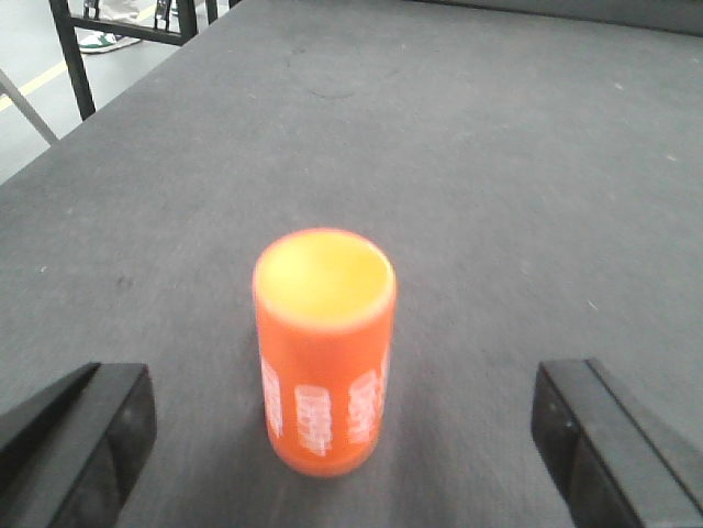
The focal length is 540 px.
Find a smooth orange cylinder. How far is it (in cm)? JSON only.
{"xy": [325, 288], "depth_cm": 15.8}
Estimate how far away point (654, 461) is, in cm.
8.1
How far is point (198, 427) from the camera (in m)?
0.21
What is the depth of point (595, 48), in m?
0.52
